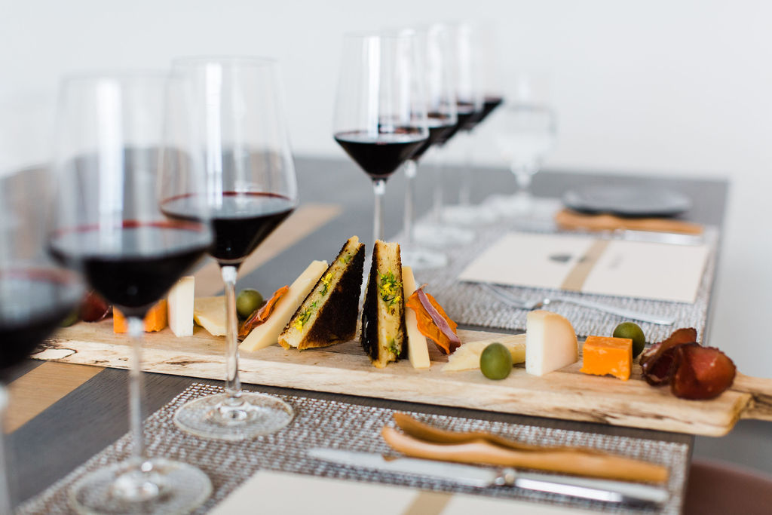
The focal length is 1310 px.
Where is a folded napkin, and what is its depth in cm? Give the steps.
Position in the image: (623, 223)
Opposite edges: (555, 219), (702, 228)
Span in pixels = √((702 − 555)² + (228 − 219)²) = 147 px
True span ≈ 16.2 cm
Depth = focal length × true span ÷ span in pixels = 1310 × 16.2 ÷ 147 = 144.4 cm
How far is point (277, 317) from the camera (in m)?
0.984
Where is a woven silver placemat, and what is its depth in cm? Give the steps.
Position in the image: (580, 317)
Opposite edges: (418, 282), (708, 305)
Span in pixels = √((708 − 418)² + (305 − 282)²) = 291 px
True span ≈ 24.8 cm
Depth = focal length × true span ÷ span in pixels = 1310 × 24.8 ÷ 291 = 111.6 cm
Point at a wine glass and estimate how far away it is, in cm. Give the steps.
Position in the image: (237, 214)
Opposite edges: (234, 439), (237, 59)
Span in pixels = √((237 − 234)² + (439 − 59)²) = 380 px
True span ≈ 24.5 cm
Depth = focal length × true span ÷ span in pixels = 1310 × 24.5 ÷ 380 = 84.5 cm
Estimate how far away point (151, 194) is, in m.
0.745
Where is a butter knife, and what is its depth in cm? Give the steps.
Position in the image: (500, 478)
Opposite edges: (308, 453), (666, 496)
Span in pixels = √((666 − 308)² + (496 − 453)²) = 361 px
True span ≈ 21.8 cm
Depth = focal length × true span ÷ span in pixels = 1310 × 21.8 ÷ 361 = 79.1 cm
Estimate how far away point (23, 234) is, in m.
0.716
